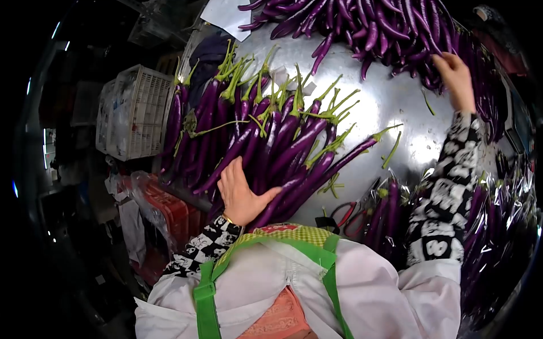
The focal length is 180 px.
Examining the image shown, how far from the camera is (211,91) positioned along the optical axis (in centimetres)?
41.2

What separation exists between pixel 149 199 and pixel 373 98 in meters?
0.844

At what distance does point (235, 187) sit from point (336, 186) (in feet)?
0.865

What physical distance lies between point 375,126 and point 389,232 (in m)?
0.285

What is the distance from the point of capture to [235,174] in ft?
1.253

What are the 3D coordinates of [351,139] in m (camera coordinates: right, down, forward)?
(0.215, -0.080, 0.430)

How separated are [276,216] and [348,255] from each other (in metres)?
0.243

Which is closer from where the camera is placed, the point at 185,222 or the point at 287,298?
the point at 287,298

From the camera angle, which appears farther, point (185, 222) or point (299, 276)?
point (185, 222)

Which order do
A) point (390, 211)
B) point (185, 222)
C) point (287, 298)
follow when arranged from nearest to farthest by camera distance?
point (287, 298) < point (390, 211) < point (185, 222)

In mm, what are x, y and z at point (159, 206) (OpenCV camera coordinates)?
(-422, 136, 550)

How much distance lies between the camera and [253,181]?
1.312 ft

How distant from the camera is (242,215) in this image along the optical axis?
14.31 inches

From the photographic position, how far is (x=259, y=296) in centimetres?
15.7

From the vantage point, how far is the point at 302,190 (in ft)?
1.357

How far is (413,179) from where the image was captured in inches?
16.28

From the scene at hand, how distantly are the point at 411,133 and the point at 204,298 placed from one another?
59.4cm

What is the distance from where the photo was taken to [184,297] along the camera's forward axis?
0.150 meters

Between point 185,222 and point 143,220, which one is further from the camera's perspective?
point 143,220

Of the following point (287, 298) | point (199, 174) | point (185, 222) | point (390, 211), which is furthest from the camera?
point (185, 222)

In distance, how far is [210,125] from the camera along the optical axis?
428mm

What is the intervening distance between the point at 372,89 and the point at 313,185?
32.1 cm

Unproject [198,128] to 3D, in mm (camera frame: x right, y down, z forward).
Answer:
(-204, -115, 451)
